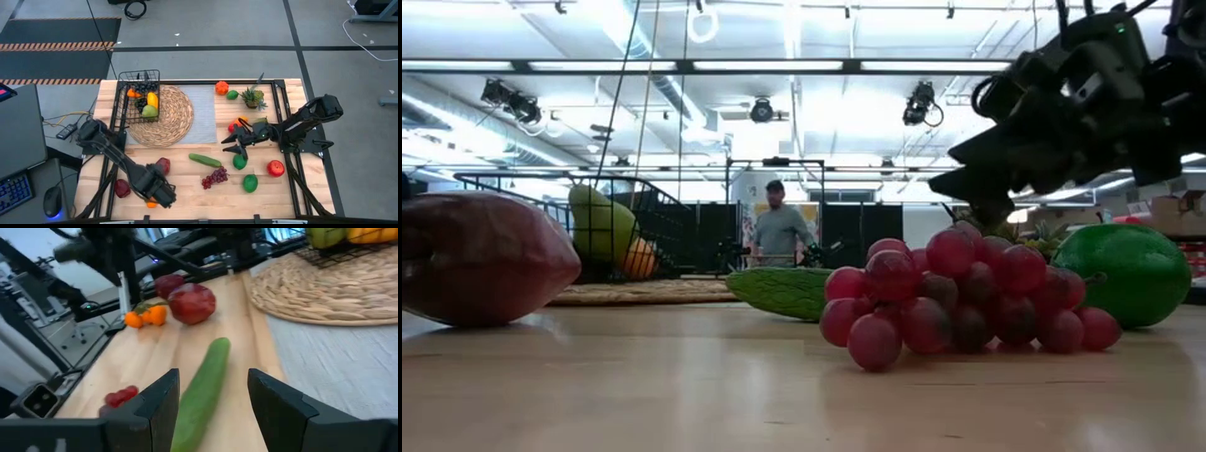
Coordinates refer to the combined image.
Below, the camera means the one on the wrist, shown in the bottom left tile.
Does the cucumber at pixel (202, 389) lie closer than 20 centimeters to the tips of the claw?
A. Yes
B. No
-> A
